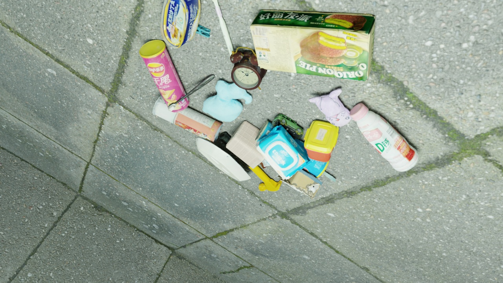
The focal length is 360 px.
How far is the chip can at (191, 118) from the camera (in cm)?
113.9
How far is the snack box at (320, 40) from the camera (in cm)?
73.4
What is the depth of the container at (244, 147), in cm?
109.3
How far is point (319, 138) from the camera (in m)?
0.906
